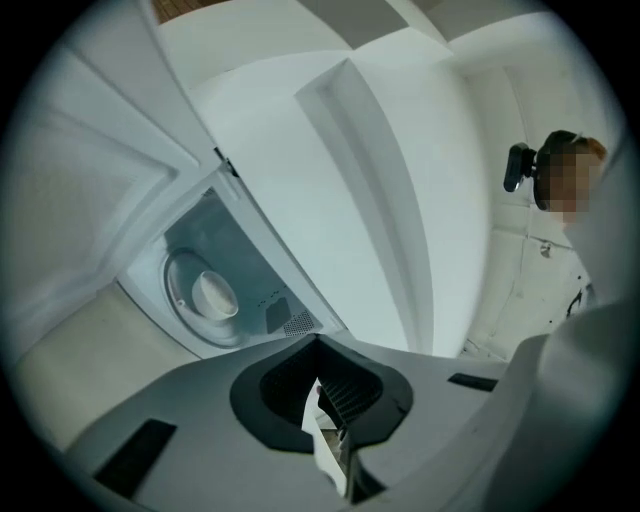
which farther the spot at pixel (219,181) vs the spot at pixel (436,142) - the spot at pixel (436,142)
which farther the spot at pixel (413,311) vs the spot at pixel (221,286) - the spot at pixel (413,311)
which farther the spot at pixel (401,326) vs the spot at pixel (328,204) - the spot at pixel (401,326)
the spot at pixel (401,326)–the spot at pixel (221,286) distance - 111.8 centimetres
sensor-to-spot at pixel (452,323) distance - 99.1 centimetres
